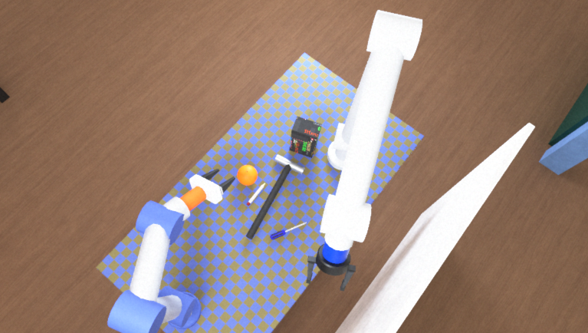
The depth offset of point (214, 228) relative to point (378, 108) is 0.58 m.
The hammer at (274, 192) appears at a camera distance of 1.58 m.
From where the picture was taken, the box at (304, 136) is about 1.53 m away.
The direct distance between the hammer at (274, 192) and the box at (304, 136) works out to 0.22 m.
Taking point (105, 314) as the reference, point (455, 123) is farther away by 0.46 m.
The distance from the camera to point (278, 189) is 1.59 m.
Seen from the camera, point (195, 321) lies at a depth of 1.40 m.
